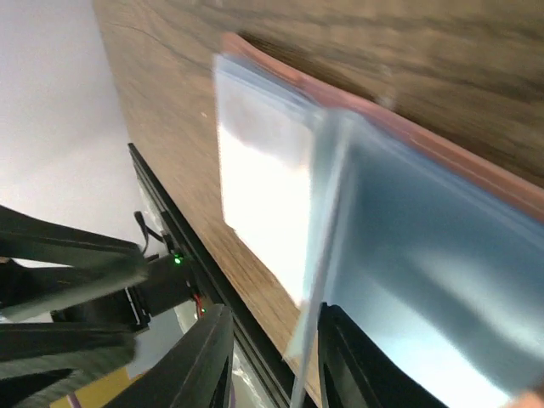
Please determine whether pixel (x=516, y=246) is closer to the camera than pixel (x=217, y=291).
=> Yes.
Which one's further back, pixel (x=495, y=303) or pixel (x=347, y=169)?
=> Pixel (x=347, y=169).
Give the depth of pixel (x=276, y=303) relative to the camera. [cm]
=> 21.1 cm.
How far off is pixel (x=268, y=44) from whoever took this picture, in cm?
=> 12.4 cm.
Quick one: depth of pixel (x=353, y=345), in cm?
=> 6.8 cm.
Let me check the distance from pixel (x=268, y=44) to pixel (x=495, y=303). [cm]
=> 10.9 cm.
